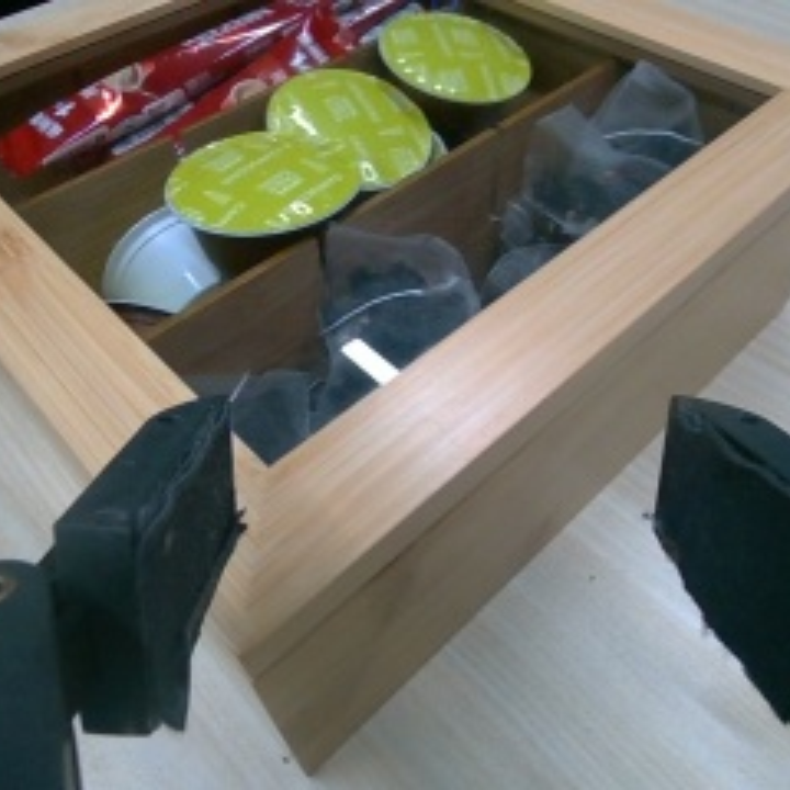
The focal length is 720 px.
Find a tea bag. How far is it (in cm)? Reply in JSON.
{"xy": [403, 294], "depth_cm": 18.9}
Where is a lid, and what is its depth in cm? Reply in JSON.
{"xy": [446, 51], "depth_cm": 24.3}
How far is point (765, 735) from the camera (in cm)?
17.5
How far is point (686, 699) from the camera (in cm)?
18.2
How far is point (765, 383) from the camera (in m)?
0.245
